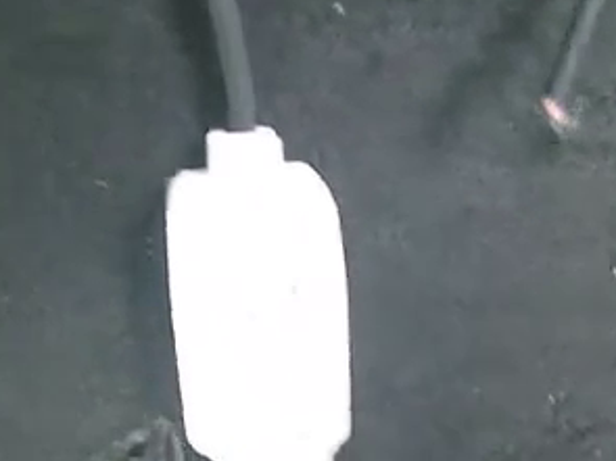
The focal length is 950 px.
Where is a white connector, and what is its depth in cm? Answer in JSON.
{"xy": [259, 297], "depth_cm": 16.5}
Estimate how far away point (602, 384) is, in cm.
19.6
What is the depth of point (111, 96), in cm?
16.5
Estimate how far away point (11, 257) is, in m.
0.175
